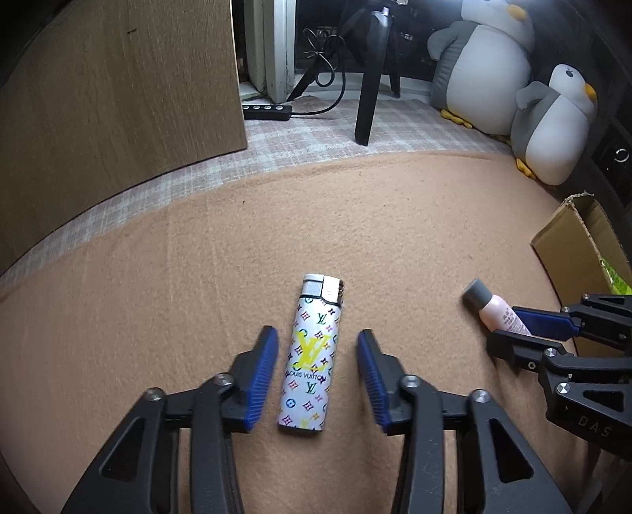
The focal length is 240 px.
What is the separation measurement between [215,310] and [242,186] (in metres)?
0.098

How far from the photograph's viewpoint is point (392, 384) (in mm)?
80

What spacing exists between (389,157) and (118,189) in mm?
266

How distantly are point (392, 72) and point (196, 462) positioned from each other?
417 mm

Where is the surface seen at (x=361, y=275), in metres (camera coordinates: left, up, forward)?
(-0.027, -0.003, 0.145)

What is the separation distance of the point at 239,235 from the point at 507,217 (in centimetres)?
24.4

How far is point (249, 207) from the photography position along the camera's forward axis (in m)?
0.166

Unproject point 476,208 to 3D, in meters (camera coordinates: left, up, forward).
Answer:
(-0.146, 0.056, 0.184)

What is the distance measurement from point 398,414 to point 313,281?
0.258 feet

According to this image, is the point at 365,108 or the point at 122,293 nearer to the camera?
the point at 122,293

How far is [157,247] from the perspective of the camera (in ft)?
0.484

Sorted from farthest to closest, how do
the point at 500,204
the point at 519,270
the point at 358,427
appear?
the point at 500,204, the point at 519,270, the point at 358,427

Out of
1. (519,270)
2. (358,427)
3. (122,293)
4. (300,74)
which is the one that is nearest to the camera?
(358,427)

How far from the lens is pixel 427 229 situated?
16.6cm

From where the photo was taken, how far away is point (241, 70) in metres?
0.236

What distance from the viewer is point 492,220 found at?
180mm

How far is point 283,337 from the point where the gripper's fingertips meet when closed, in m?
0.018

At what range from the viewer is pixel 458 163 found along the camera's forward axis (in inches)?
8.54

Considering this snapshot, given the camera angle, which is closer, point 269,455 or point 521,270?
point 269,455

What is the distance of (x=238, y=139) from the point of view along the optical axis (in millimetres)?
192

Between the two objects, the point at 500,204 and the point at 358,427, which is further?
the point at 500,204

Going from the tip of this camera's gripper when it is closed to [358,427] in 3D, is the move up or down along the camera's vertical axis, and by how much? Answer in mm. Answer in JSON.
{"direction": "down", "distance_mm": 45}

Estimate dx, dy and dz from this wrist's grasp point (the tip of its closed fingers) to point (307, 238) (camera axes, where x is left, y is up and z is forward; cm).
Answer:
(0.6, 5.5, 2.6)

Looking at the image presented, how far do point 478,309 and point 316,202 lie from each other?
0.135 metres

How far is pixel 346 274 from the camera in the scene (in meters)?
0.145

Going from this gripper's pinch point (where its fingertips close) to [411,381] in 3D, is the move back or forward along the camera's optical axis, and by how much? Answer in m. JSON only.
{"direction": "back", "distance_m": 0.052}

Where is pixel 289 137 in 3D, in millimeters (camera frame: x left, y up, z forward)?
(27, 131, 216)
